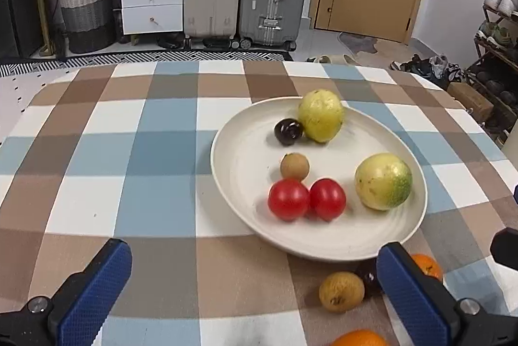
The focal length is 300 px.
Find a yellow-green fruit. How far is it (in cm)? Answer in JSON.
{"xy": [321, 110], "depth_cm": 32.5}
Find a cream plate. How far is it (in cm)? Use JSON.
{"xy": [247, 153], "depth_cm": 32.6}
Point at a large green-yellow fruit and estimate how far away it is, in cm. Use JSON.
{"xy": [382, 177], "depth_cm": 25.6}
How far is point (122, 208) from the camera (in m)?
0.262
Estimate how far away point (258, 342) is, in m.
0.186
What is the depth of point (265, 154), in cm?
32.8
